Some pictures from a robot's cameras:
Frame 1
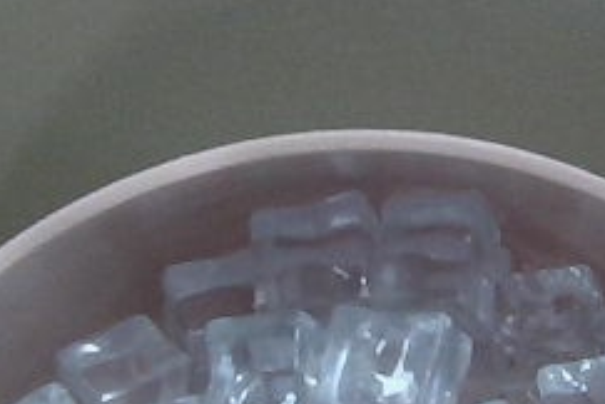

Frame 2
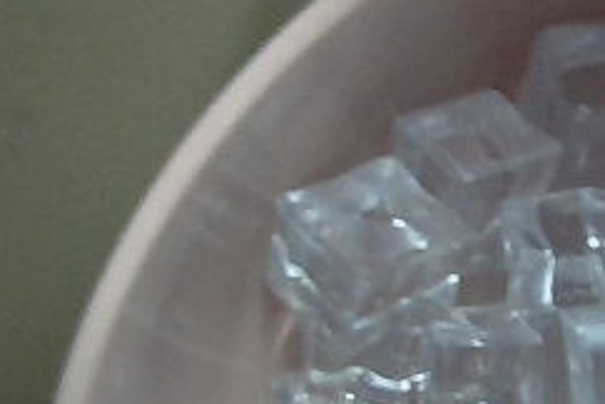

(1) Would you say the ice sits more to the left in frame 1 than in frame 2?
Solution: yes
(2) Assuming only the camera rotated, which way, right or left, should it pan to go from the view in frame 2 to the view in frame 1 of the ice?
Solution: right
